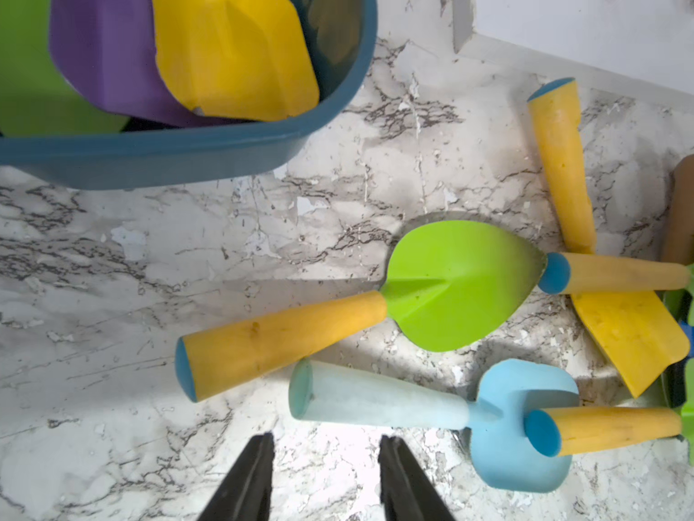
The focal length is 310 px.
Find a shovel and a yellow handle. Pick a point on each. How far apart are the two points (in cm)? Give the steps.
Shovel: pixel (331, 392), depth ≈ 13.5 cm
Yellow handle: pixel (222, 356), depth ≈ 12.1 cm
Gap across the image ≈ 4.7 cm
Depth gap = 13.5 - 12.1 = 1.4 cm
Straight-line distance = √(gap across the image² + depth gap²) = √(4.7² + 1.4²) = 4.9 cm
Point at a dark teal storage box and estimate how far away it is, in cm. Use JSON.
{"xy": [59, 156], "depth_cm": 8.5}
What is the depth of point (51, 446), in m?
0.134
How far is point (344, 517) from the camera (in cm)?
16.8
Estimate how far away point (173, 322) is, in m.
0.150
